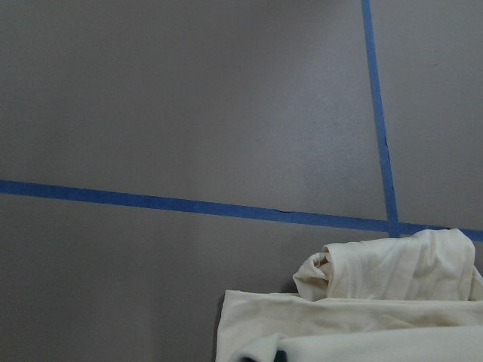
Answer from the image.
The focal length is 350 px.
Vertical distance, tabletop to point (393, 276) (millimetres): 18
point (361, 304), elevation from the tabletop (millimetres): 21
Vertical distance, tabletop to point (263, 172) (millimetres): 0
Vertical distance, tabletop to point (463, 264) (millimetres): 16
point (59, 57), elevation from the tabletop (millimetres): 0
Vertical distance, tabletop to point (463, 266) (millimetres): 15
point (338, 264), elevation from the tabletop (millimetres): 33
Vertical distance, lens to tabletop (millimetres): 266
